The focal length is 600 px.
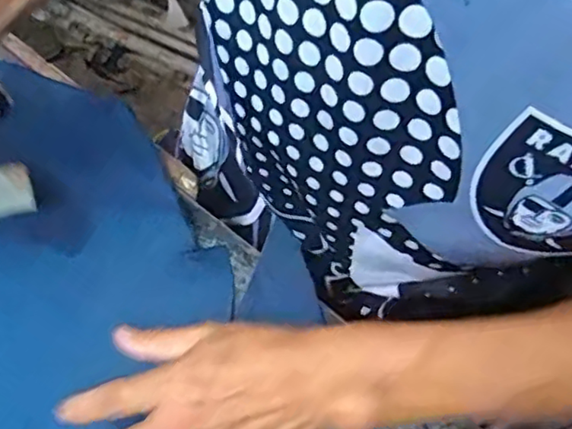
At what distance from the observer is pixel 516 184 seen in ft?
0.863

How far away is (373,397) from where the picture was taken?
0.315 meters

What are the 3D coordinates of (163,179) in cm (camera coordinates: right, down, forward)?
(-10.0, -2.7, 46.8)

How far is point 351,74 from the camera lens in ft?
0.886

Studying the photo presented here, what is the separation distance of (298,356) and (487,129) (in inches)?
5.65

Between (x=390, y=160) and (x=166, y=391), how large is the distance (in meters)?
0.165

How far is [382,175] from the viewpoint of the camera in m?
0.305

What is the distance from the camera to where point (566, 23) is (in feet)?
0.717

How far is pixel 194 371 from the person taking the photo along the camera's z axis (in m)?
0.318

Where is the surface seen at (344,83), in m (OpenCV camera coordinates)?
(0.021, -0.056, 0.277)

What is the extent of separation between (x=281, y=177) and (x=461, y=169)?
126mm

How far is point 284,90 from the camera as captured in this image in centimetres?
30.6

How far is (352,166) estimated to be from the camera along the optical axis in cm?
30.8

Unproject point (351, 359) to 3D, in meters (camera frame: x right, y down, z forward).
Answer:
(0.029, 0.075, 0.321)

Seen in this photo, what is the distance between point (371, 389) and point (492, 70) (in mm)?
162

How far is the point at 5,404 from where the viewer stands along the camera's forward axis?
0.380 metres
